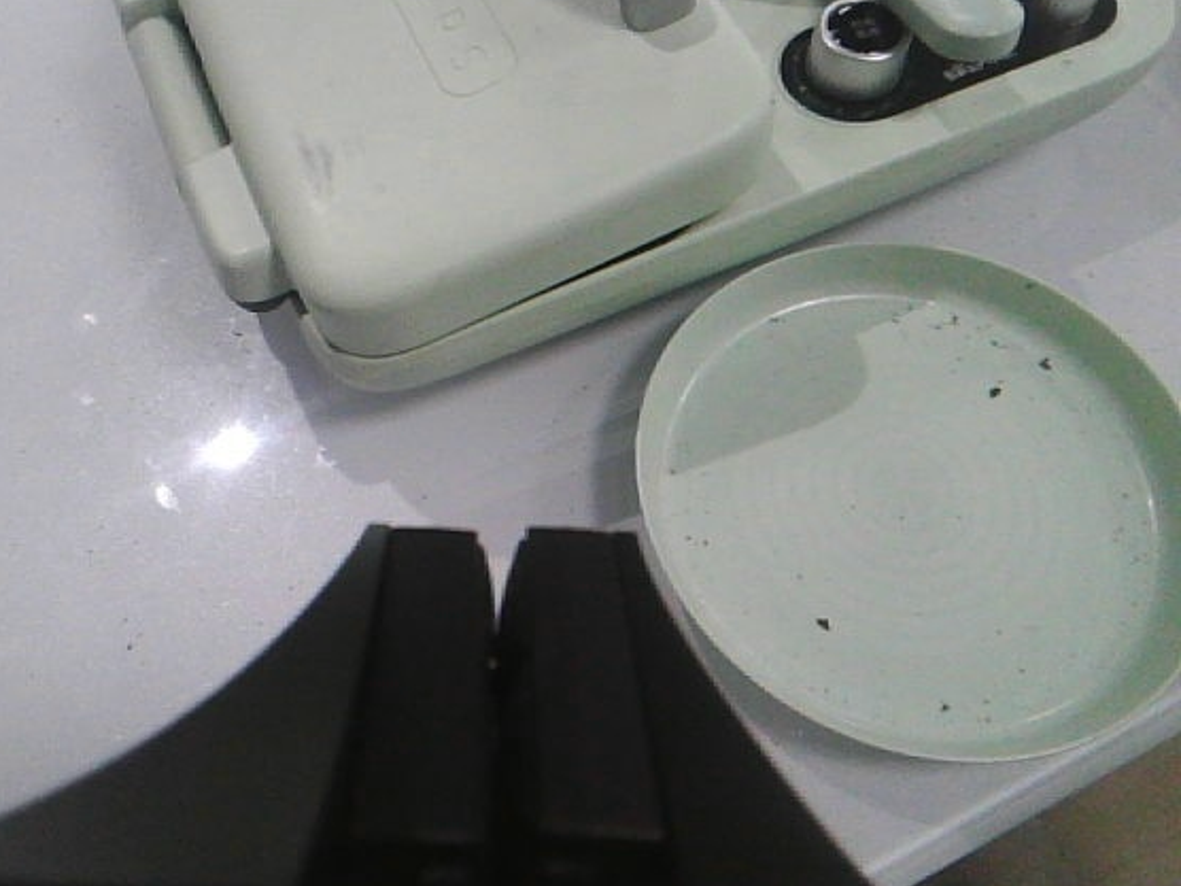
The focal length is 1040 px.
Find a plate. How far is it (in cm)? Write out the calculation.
Position in the image: (910, 462)
Endpoints: (909, 247), (909, 753)
Span in the image = 753 - 247 = 506 px
Real span ~ 18.2 cm
Distance = focal length * real span / span in the image = 1040 * 18.2 / 506 = 37.4 cm
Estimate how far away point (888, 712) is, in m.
0.33
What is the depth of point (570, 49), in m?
0.34
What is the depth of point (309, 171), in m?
0.33
